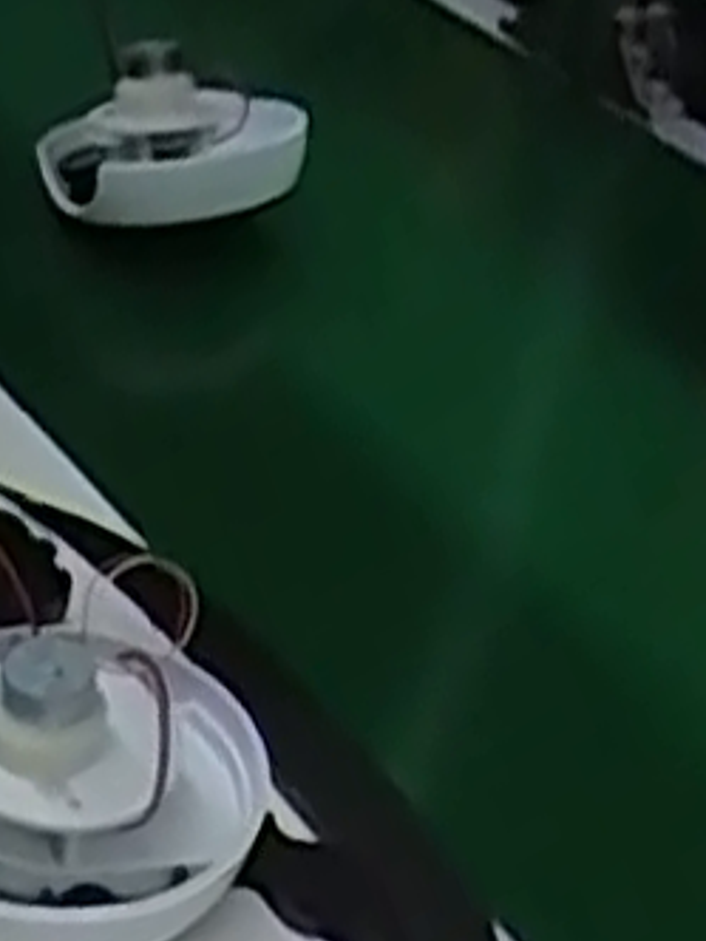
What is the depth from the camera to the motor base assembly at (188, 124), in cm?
75.0
